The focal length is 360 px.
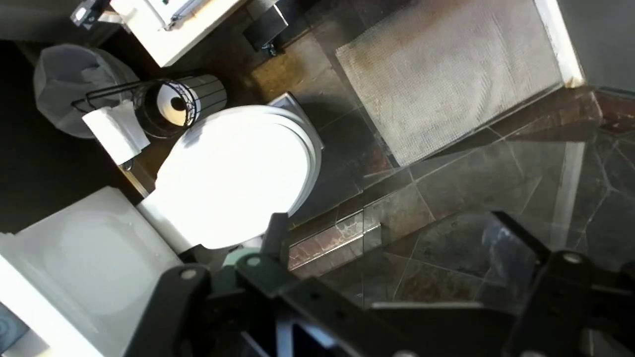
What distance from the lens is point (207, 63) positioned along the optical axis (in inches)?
49.47

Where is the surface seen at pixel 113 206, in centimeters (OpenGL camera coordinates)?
(-59.1, -7.1, -104.4)

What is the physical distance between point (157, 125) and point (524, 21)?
114.5cm

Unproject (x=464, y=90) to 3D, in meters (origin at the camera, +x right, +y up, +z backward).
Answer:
(0.481, 0.303, -1.215)

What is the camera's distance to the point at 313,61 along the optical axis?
4.013 feet

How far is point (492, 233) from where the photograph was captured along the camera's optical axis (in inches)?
6.09

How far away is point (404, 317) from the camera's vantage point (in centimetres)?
9.6

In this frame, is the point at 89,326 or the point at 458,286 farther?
the point at 458,286

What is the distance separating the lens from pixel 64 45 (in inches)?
40.35

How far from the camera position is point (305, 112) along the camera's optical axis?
1.299 m

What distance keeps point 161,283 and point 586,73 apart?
133.8cm

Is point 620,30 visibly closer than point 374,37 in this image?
Yes

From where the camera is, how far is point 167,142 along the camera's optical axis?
1.360 meters

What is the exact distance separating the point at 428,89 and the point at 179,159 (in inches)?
32.30

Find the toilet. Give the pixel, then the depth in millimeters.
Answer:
(242,173), 994 millimeters

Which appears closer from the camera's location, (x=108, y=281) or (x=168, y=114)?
(x=108, y=281)

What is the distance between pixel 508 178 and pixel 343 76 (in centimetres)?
63.1

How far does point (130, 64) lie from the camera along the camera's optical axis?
50.37 inches
